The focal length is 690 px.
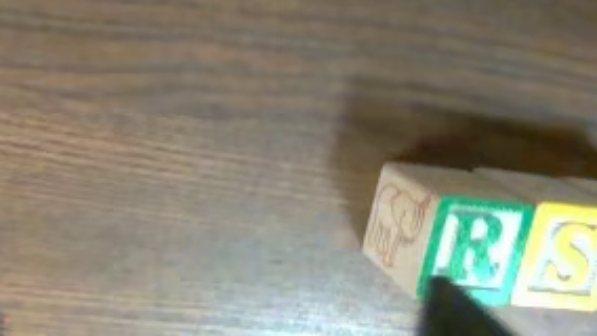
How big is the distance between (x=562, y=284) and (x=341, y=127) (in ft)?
0.246

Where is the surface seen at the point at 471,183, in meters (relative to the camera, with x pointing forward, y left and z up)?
(0.209, -0.048, -0.004)

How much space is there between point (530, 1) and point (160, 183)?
12.4 cm

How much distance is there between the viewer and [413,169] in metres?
0.214

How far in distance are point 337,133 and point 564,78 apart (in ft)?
0.252

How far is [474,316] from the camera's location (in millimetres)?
87

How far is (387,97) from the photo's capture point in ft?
0.683

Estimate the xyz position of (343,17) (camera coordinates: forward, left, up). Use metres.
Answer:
(0.196, -0.012, 0.043)

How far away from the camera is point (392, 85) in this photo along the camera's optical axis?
0.681 ft

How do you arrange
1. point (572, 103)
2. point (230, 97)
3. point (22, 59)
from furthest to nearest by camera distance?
point (572, 103), point (230, 97), point (22, 59)

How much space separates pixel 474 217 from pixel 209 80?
0.260ft

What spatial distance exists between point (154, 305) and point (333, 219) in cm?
5.9

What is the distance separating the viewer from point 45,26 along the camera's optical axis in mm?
167

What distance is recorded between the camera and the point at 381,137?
0.211m

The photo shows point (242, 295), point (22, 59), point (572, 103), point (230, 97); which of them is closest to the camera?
point (22, 59)

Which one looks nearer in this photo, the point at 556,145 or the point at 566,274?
the point at 566,274

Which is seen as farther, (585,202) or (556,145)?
(556,145)

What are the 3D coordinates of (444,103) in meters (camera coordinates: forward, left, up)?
(0.216, -0.043, 0.020)

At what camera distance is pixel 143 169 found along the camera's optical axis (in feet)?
0.617

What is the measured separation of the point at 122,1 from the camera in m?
0.172

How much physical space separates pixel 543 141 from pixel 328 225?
0.075 m

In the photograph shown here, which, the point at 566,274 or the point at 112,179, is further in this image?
the point at 566,274

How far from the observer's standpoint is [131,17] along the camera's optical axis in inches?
6.85
